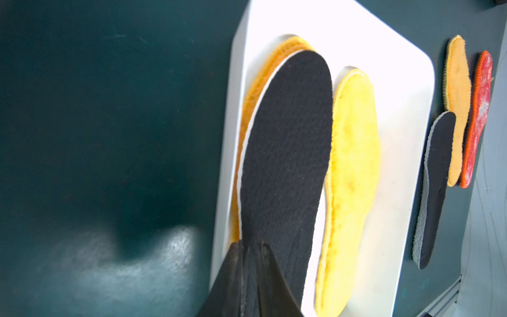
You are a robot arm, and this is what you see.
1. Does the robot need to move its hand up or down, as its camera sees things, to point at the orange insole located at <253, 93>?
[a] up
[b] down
[a] up
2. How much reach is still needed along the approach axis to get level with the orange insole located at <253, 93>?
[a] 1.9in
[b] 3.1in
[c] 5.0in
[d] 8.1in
[a] 1.9in
